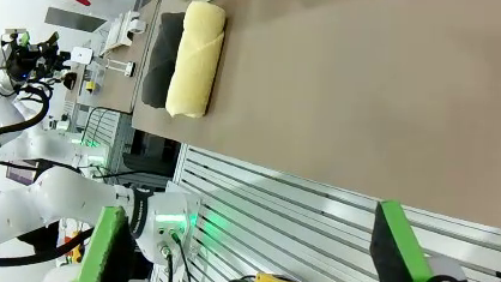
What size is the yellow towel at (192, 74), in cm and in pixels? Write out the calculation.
True size ≈ 21.2 cm
Edge pixels: (184, 114), (209, 3)
Size in the image = √((209 - 184)² + (114 - 3)²) = 114 px
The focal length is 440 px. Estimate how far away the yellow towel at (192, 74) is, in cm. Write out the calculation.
Depth = focal length · true size / size in the image = 440 · 21.2 / 114 = 81.8 cm
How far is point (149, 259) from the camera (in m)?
1.08
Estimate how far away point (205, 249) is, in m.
0.98
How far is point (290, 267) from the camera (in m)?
0.72
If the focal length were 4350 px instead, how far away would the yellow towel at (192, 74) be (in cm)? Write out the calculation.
Depth = focal length · true size / size in the image = 4350 · 21.2 / 114 = 808.9 cm
